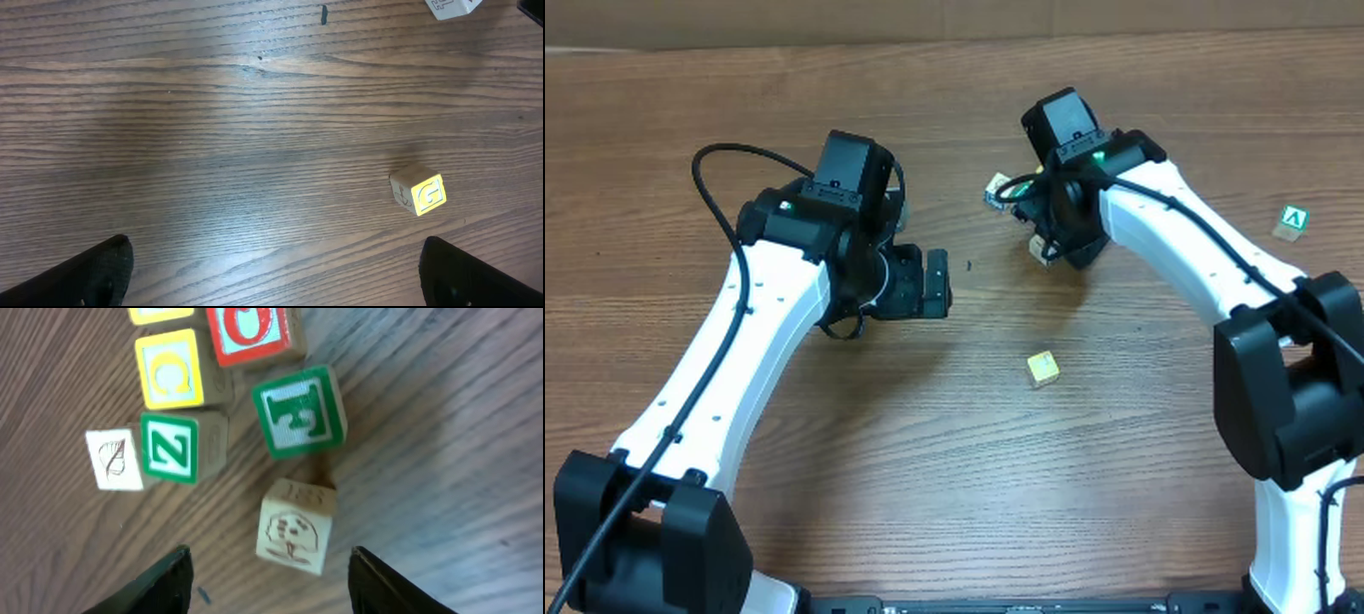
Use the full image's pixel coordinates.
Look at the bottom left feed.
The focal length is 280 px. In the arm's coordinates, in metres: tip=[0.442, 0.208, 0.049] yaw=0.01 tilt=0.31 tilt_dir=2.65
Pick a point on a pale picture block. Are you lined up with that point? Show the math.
Pale picture block: at (292, 531)
Going straight down, the gripper lands at: (284, 526)
Error right in the picture ≈ 0.003 m
Error up in the picture ≈ -0.002 m
Picture right, in the arm's axes = (cos(yaw), sin(yaw)) = (cos(0.01), sin(0.01)) = (1.000, 0.010)
Picture up, in the arm's axes = (-sin(yaw), cos(yaw)) = (-0.010, 1.000)
Move = error right × picture right + error up × picture up = 0.003 × (1.000, 0.010) + (-0.002) × (-0.010, 1.000) = (0.003, -0.002) m
Target = tip + move = (0.442, 0.208) + (0.003, -0.002) = (0.445, 0.206) m
Length of the move = √(0.003² + (-0.002)²) = 0.004 m
Lined up (within 0.02 m)? 0.004 < 0.02, so yes
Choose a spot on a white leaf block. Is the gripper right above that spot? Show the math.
White leaf block: at (114, 460)
Going straight down, the gripper lands at: (284, 526)
Error right in the picture ≈ -0.088 m
Error up in the picture ≈ 0.021 m
Picture right, in the arm's axes = (cos(yaw), sin(yaw)) = (cos(0.01), sin(0.01)) = (1.000, 0.010)
Picture up, in the arm's axes = (-sin(yaw), cos(yaw)) = (-0.010, 1.000)
Move = error right × picture right + error up × picture up = -0.088 × (1.000, 0.010) + 0.021 × (-0.010, 1.000) = (-0.088, 0.020) m
Target = tip + move = (0.442, 0.208) + (-0.088, 0.020) = (0.354, 0.228) m
Length of the move = √((-0.088)² + 0.020²) = 0.090 m
Lined up (within 0.02 m)? 0.090 ≥ 0.02, so no
